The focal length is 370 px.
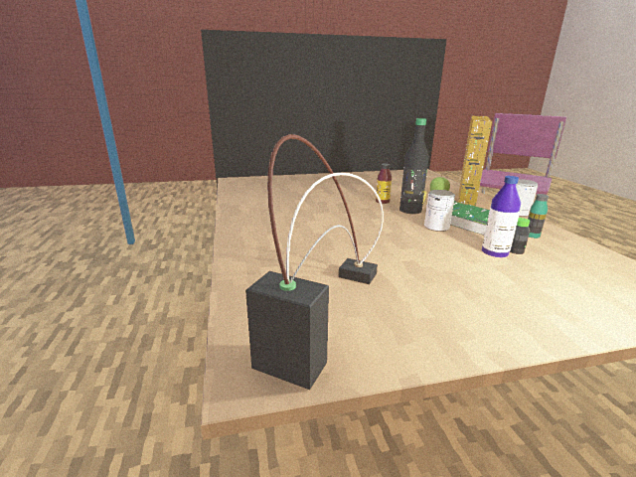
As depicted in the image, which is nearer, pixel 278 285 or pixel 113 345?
pixel 278 285

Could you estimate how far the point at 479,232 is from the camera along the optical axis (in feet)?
3.52

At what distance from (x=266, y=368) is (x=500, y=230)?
2.203 ft

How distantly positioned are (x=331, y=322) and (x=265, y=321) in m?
0.19

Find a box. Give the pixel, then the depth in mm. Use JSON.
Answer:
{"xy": [474, 159], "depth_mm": 1215}

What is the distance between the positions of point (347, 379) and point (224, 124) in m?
1.31

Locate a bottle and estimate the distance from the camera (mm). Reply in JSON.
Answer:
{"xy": [538, 216], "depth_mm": 1022}

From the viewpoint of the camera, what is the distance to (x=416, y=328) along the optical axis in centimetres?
65.9

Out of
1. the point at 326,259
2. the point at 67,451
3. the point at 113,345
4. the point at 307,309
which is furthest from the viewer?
the point at 113,345

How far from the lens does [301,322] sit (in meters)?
0.48

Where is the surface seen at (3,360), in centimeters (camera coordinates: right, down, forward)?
(-126.3, 48.9, 146.8)

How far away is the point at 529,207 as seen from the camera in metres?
1.20

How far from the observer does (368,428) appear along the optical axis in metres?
1.20

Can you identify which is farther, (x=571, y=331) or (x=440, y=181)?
(x=440, y=181)

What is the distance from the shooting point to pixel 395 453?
1.12 meters

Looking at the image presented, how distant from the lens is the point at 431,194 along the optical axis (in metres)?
1.06

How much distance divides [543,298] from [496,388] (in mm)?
772

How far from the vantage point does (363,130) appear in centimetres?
171.5

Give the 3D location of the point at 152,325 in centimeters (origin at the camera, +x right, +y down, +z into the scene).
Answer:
(-76.2, 40.1, 168.6)
